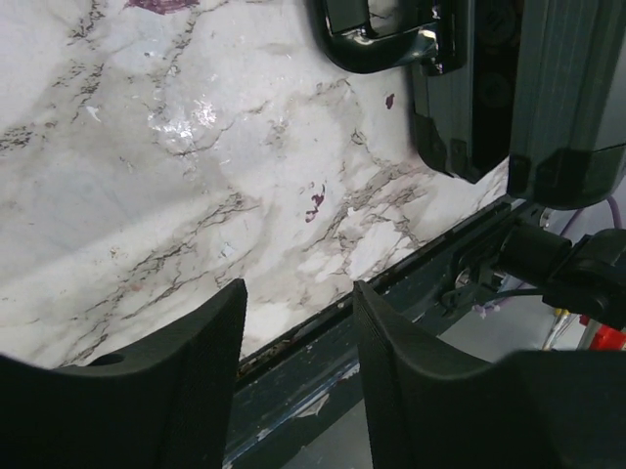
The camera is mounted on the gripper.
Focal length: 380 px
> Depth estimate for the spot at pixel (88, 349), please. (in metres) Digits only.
0.186
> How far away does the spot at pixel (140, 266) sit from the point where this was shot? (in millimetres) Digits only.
186
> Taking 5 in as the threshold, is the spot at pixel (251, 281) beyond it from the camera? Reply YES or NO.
YES
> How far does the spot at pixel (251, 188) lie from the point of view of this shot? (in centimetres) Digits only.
20.8
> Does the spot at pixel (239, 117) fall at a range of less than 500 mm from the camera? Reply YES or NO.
YES
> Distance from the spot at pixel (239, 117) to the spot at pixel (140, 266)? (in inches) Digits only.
3.4
